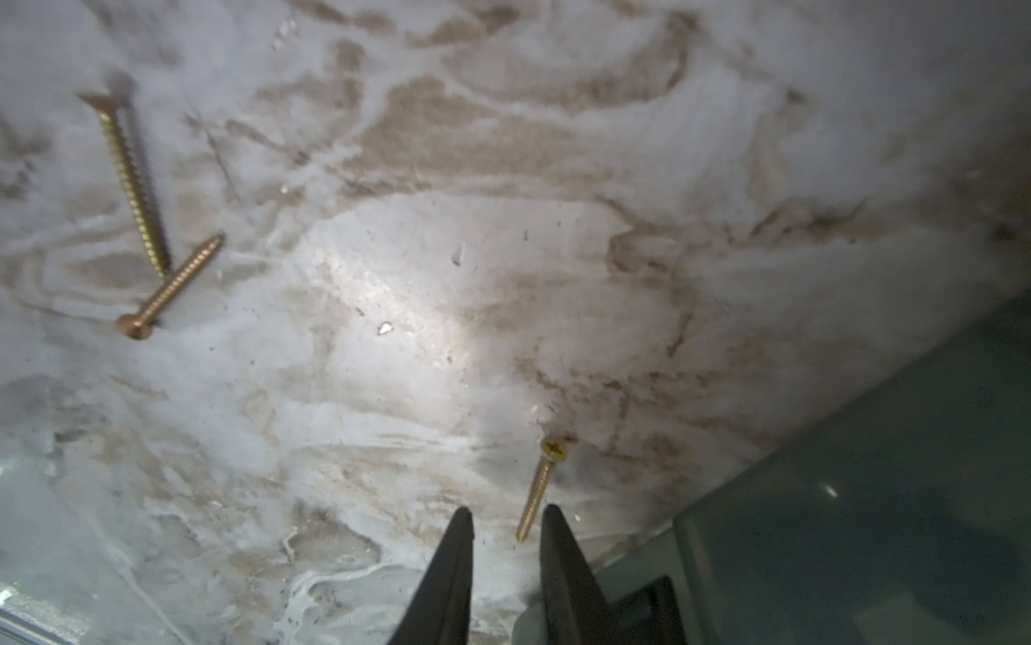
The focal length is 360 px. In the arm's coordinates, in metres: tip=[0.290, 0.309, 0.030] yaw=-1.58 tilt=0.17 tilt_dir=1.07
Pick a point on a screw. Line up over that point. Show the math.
Screw: pixel (541, 482)
Going straight down, the gripper lands at: (511, 485)
Error right in the picture: about 0.009 m
Error up in the picture: about 0.002 m
Picture right, in the arm's axes = (cos(yaw), sin(yaw)) = (cos(-1.58), sin(-1.58)) = (-0.009, -1.000)
Picture up, in the arm's axes = (-sin(yaw), cos(yaw)) = (1.000, -0.009)
Move = error right * picture right + error up * picture up = 0.009 * (-0.009, -1.000) + 0.002 * (1.000, -0.009) = (0.002, -0.009) m
Target = tip + move = (0.290, 0.309) + (0.002, -0.009) = (0.292, 0.300) m
Length of the move = sqrt(0.002^2 + (-0.009)^2) = 0.009 m
Lined up already (within 0.02 m)? 0.009 < 0.02, so yes
